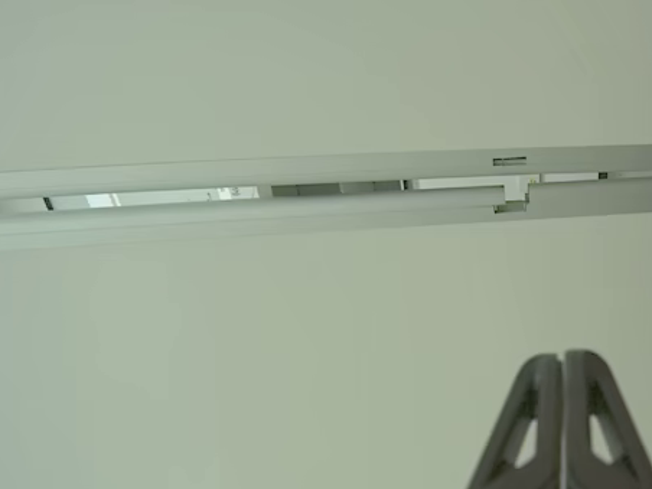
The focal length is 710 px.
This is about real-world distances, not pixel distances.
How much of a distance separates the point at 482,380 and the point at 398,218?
238mm

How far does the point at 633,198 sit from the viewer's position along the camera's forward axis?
731mm

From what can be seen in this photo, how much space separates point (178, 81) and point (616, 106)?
43.5cm

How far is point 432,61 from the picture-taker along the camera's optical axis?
0.718 m

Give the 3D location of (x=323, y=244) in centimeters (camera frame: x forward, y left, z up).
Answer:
(83.0, 0.2, -0.1)

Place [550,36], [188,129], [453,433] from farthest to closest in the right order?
[453,433] > [188,129] > [550,36]

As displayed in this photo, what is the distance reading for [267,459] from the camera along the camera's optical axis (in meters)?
0.991

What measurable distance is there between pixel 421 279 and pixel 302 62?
0.260 meters

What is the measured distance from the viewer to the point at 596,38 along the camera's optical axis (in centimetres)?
66.8

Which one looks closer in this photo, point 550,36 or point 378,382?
point 550,36

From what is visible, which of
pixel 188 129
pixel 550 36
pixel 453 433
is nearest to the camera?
pixel 550 36

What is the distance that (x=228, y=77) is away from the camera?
772mm

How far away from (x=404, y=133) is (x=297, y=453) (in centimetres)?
46.7

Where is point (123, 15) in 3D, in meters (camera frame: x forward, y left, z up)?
(0.766, 0.181, 0.212)

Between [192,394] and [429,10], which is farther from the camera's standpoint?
[192,394]

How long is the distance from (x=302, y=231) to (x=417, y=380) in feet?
0.765

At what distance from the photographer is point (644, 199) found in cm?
72.8

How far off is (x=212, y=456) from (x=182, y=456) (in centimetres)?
3.9

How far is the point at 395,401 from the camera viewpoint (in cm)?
91.0

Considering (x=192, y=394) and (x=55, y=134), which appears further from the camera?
(x=192, y=394)

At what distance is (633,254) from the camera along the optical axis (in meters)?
0.757

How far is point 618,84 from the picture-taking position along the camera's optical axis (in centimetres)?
68.2

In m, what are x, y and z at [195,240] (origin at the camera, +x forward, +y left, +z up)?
(0.857, 0.137, 0.002)
